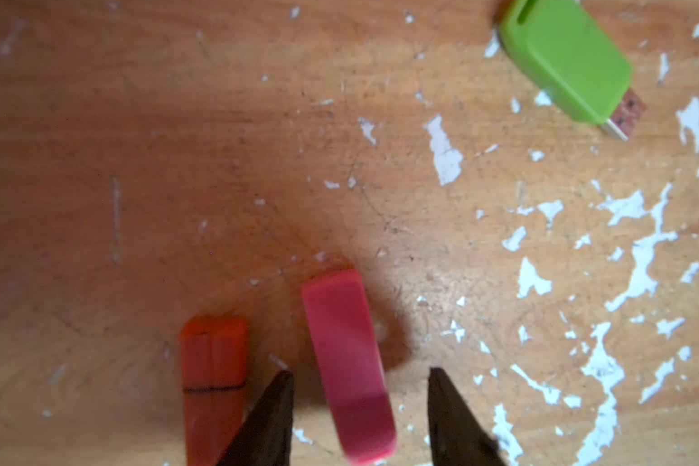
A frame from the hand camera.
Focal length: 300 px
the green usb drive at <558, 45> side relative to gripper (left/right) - right
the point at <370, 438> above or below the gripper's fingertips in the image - below
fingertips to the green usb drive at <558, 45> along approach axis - 3 centimetres
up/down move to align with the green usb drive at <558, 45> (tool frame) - up 9 centimetres
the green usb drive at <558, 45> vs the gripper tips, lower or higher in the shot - higher
